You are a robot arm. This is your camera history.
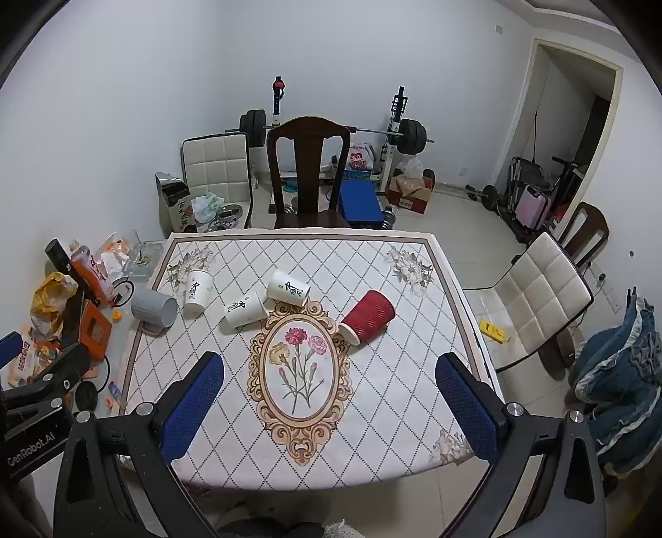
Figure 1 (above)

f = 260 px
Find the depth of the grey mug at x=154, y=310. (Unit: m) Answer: 0.490
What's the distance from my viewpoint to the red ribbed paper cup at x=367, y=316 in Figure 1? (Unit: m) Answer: 0.537
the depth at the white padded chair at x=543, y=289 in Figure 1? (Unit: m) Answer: 0.827
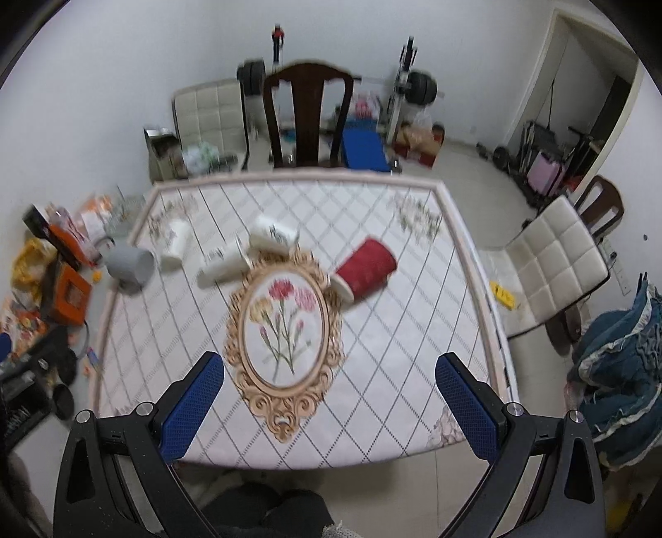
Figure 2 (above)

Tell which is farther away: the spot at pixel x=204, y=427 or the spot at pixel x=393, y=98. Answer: spot at pixel x=393, y=98
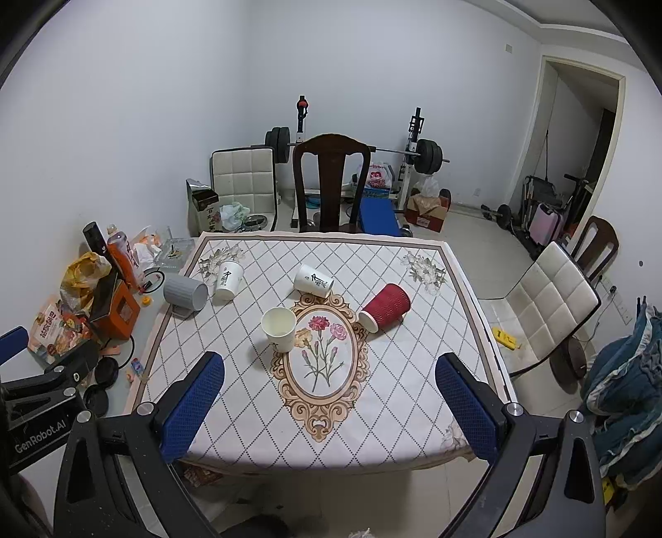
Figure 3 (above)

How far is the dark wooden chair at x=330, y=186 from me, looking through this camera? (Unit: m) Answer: 1.371
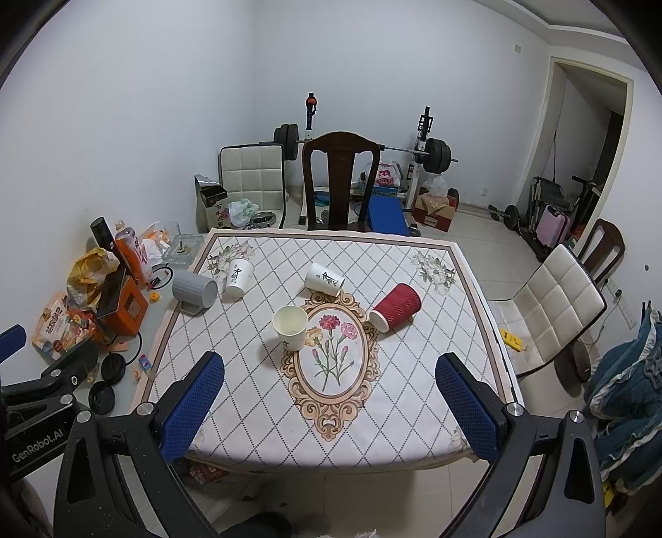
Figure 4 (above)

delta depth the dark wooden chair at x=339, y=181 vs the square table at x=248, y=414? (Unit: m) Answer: 0.911
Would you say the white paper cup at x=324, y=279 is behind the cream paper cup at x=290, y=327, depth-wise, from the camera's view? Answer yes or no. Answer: Yes.
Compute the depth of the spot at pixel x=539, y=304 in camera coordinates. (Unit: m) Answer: 0.907
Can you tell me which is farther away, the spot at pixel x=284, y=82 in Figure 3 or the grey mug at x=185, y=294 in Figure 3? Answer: spot at pixel x=284, y=82 in Figure 3
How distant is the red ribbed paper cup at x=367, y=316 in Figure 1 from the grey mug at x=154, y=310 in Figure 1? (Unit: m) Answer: 0.488
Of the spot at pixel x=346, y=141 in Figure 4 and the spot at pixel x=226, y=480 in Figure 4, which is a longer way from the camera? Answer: spot at pixel x=346, y=141 in Figure 4
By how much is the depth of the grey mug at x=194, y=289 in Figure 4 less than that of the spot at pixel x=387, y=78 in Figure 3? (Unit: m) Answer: 1.140
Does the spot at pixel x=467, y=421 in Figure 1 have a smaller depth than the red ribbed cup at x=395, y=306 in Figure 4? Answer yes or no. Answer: Yes.
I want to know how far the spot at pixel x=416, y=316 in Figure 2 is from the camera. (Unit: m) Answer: 0.491
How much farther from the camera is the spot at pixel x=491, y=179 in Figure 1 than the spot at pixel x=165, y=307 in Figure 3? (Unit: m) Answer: 1.963
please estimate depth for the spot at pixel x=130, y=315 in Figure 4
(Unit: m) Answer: 0.524
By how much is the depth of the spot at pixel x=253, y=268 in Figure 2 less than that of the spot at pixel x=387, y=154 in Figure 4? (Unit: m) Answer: 1.764
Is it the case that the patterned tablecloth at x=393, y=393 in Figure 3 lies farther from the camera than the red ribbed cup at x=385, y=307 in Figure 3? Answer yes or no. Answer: No.
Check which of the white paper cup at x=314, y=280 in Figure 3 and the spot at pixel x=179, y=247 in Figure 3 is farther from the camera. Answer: spot at pixel x=179, y=247 in Figure 3
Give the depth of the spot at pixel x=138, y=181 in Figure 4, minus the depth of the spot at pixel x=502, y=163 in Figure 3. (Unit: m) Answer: -1.579
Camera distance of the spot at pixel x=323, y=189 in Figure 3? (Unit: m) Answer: 1.380
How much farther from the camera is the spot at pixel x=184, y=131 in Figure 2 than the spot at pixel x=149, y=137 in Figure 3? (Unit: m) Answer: 0.374
